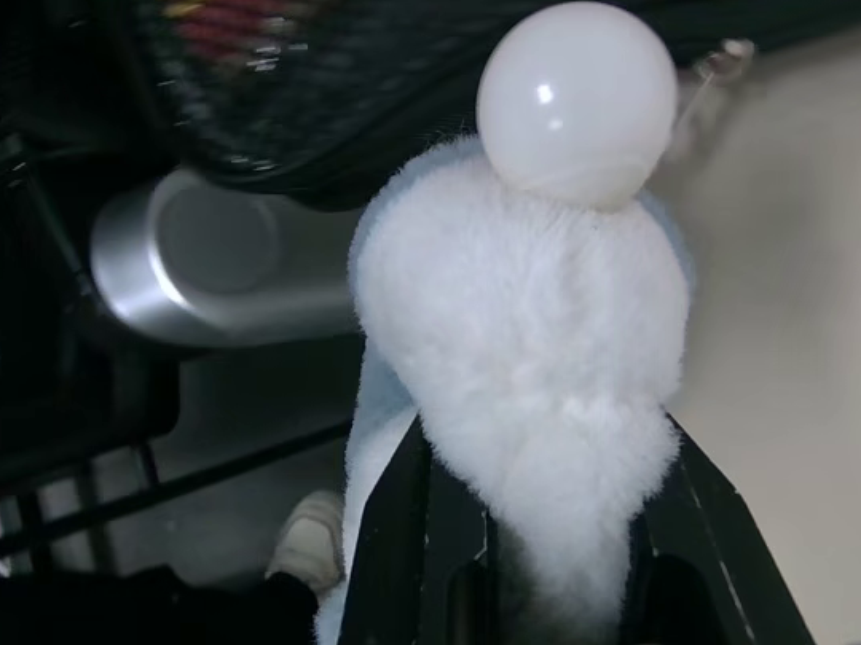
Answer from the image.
(1) Is the white ball more than 0.04 meters in width? Answer in JSON.
Solution: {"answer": false}
(2) Work out how far the white fluffy charm is from the camera's viewpoint. Measure in metres. Answer in JSON.
Solution: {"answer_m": 0.065}
(3) Need depth of the white ball from the camera. Measure in metres. Answer in JSON.
Solution: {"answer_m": 0.063}
